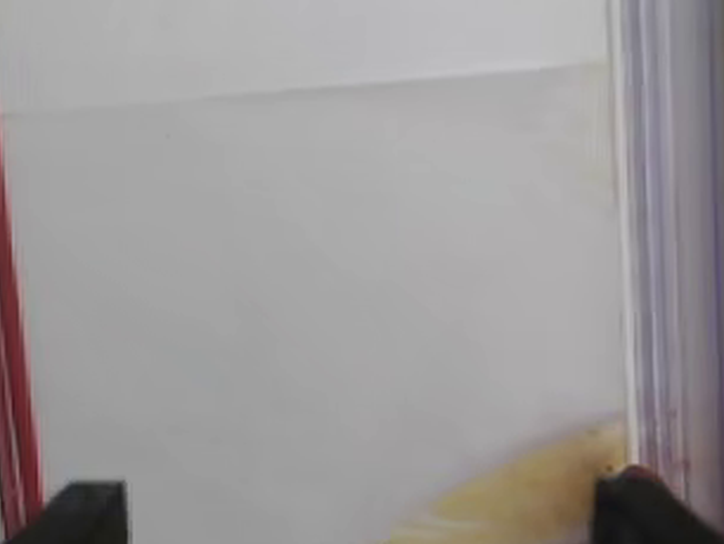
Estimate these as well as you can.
i need the depth for pixel (429,367)
Answer: About 30 cm.
please estimate depth for pixel (218,540)
Answer: Close to 30 cm.
How far does pixel (10,521) lie from the point of view of this shot?
Answer: Close to 30 cm.
How far away from the viewer does pixel (481,424) sit?
Answer: It's about 30 cm away.
If you measured straight from pixel (481,424) to pixel (10,521) with a ruler, what would you get?
Answer: About 12 cm apart.
distance camera pixel (270,282)
Answer: Maybe 29 cm.
Give me the depth of pixel (455,166).
Answer: Its depth is about 29 cm.
